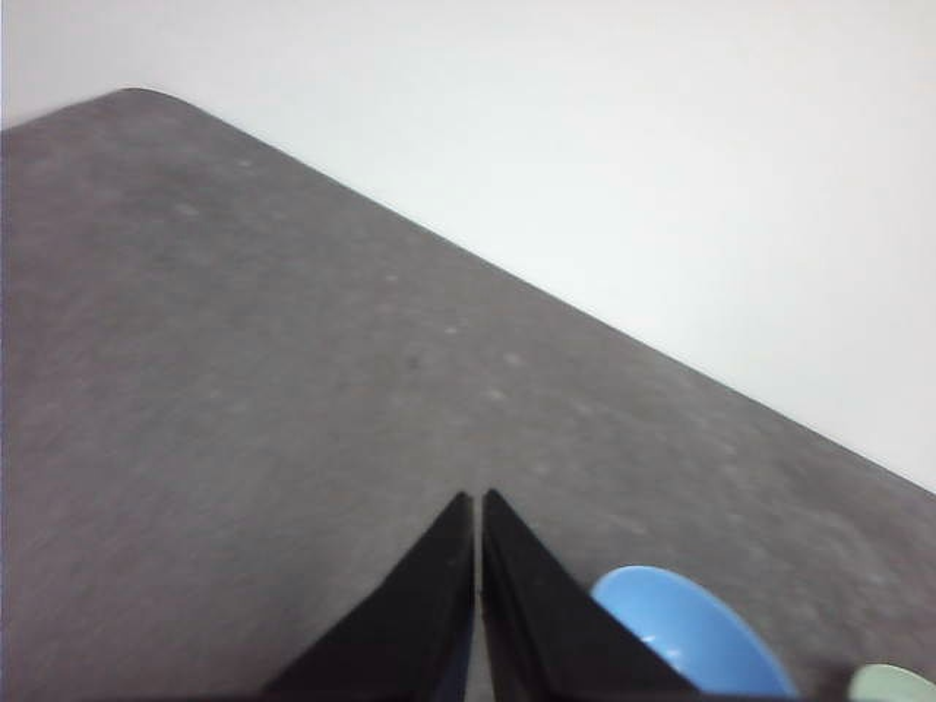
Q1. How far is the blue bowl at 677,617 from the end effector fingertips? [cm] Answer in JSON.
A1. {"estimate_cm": 30.6}

